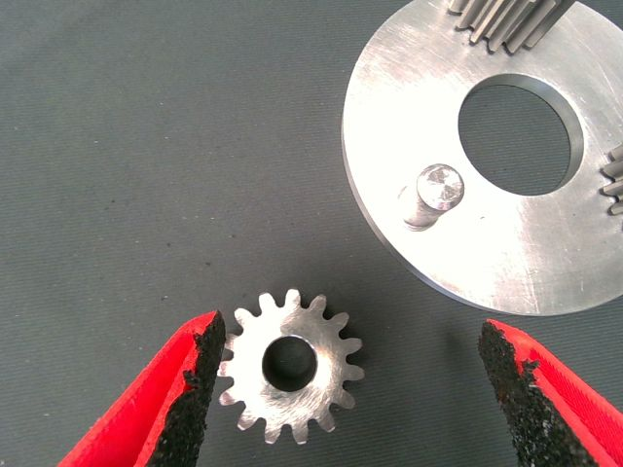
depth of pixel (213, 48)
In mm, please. around 145 mm
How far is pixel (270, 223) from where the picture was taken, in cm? around 13.4 cm
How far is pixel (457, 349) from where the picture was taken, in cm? around 13.0 cm
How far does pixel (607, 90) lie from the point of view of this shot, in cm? around 14.7 cm
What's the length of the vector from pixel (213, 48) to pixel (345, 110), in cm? around 5.8 cm
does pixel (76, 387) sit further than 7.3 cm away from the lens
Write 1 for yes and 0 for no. 1
